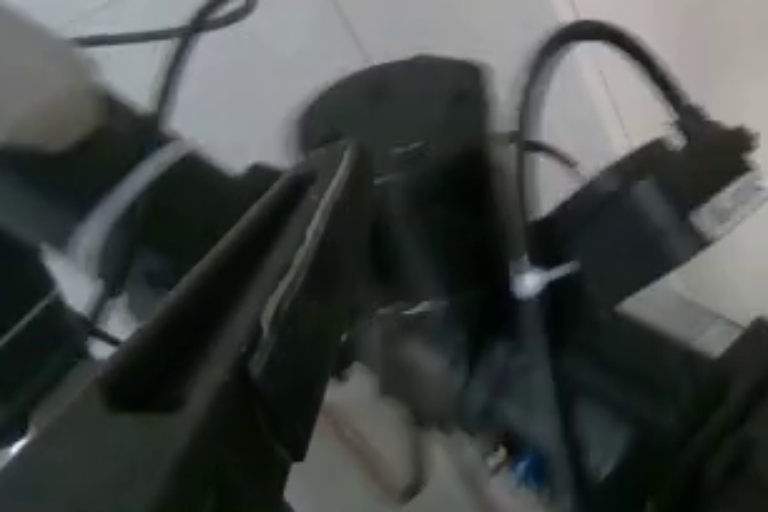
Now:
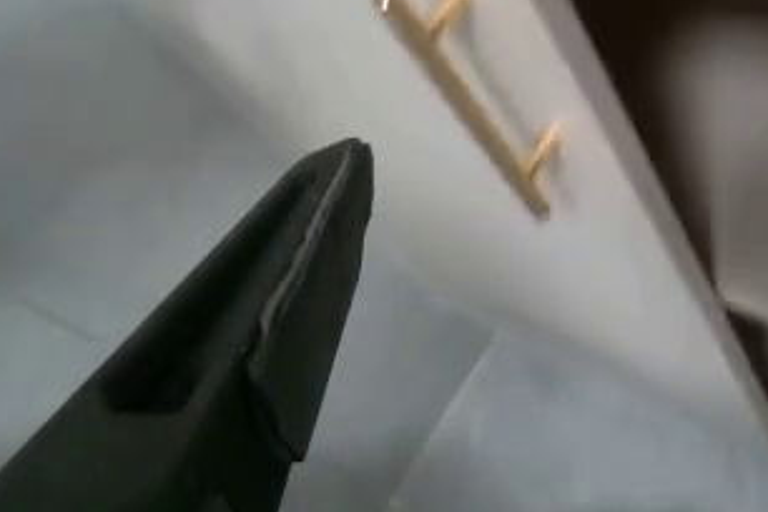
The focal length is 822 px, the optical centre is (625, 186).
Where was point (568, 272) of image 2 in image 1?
out of view
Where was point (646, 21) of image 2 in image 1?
out of view
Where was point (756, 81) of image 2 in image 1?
out of view
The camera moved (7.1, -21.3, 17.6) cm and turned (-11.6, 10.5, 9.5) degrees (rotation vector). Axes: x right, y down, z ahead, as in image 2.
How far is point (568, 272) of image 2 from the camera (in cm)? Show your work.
In image 1: out of view, so can't triangulate
Depth by eye ≈ 54.8 cm
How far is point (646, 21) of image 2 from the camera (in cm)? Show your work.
In image 1: out of view, so can't triangulate
Depth by eye ≈ 64.2 cm
